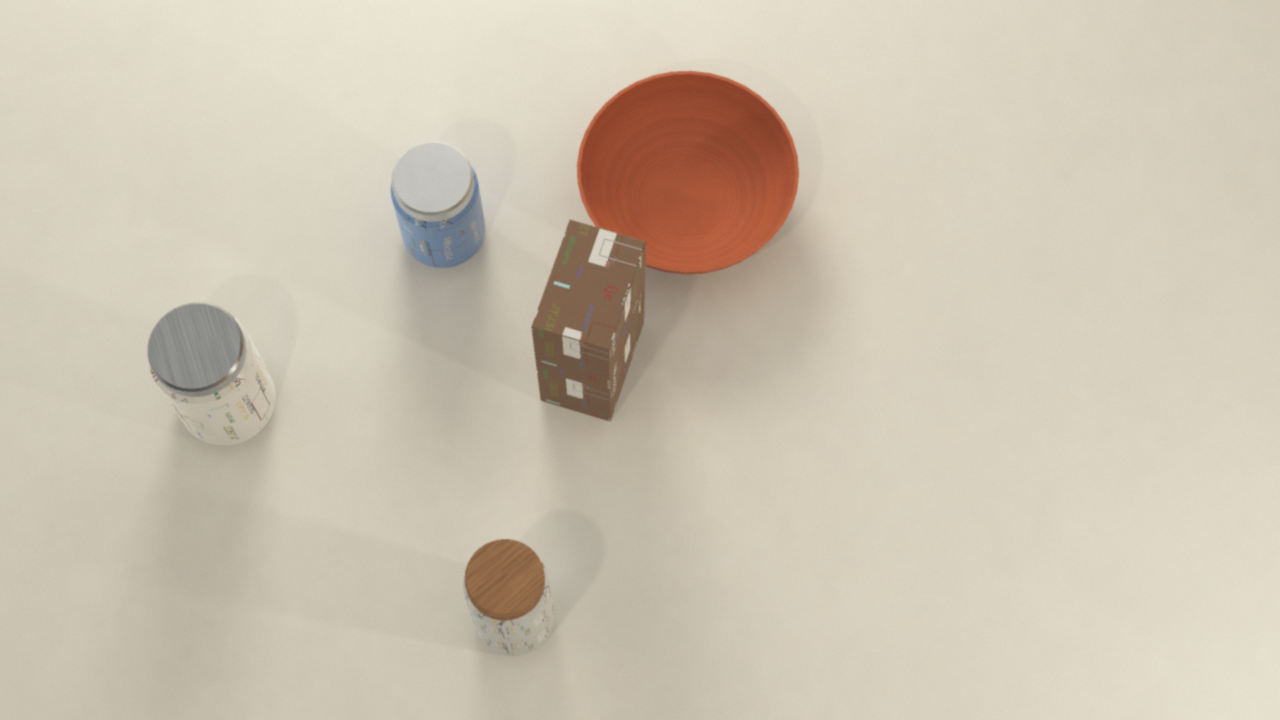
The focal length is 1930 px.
Taking depth into account, the bowl seen at (689, 170) and the box seen at (590, 319) are 0.26 metres apart.
A straight line from pixel (1070, 389) to the jar seen at (438, 204) would be 0.52 metres long.
Pixel (261, 412) sits 1.48 metres from the camera.
Between the bowl seen at (689, 170) and the box seen at (590, 319), the one closer to the camera is the box.
The jar seen at (438, 204) lies at roughly 1.46 metres from the camera.
Along the camera's viewing axis, pixel (429, 289) is 1.55 metres out.
